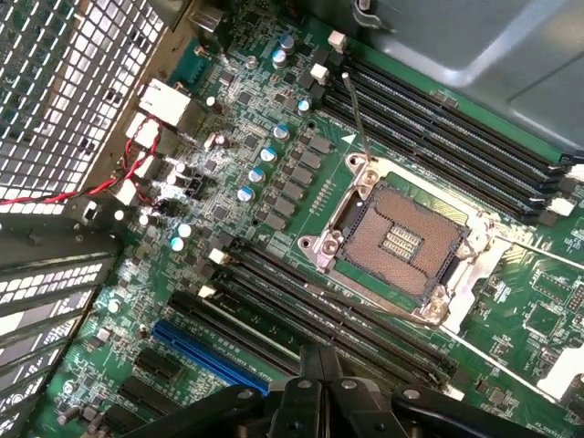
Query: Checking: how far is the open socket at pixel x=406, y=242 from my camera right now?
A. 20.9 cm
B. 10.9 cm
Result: A
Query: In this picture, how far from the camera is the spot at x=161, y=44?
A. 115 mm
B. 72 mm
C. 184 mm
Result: C
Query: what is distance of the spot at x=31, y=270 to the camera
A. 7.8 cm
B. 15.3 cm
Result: B
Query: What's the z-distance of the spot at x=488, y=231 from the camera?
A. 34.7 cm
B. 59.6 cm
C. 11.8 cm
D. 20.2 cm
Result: D
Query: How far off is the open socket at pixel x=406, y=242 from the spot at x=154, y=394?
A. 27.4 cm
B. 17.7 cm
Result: B
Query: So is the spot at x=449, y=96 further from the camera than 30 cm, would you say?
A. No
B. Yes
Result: A
